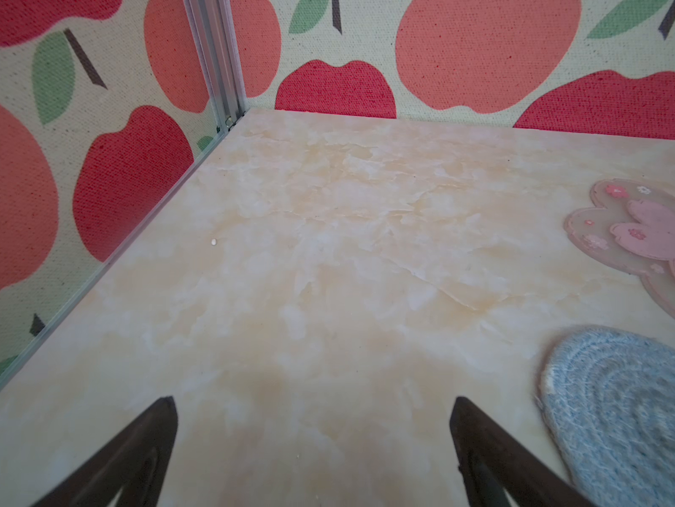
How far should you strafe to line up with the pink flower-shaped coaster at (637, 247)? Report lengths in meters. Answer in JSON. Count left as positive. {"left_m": -0.247}
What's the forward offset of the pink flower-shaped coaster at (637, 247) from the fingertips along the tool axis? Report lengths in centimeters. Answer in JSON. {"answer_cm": 12.7}
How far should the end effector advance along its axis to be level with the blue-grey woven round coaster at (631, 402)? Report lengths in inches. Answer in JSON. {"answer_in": 1.3}
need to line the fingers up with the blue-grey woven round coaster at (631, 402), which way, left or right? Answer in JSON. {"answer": "right"}
